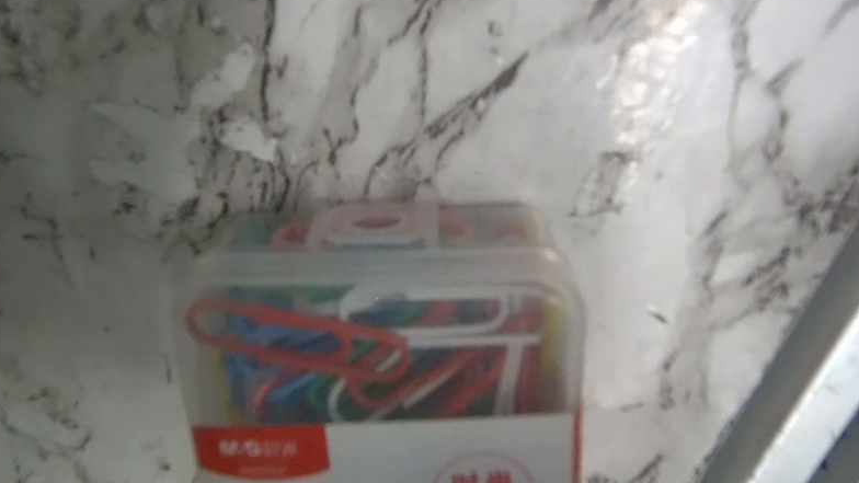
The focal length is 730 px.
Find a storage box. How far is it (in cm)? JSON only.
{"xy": [381, 329], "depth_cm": 8.7}
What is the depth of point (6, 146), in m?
0.107
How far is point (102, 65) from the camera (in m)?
0.101
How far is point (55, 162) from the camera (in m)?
0.107
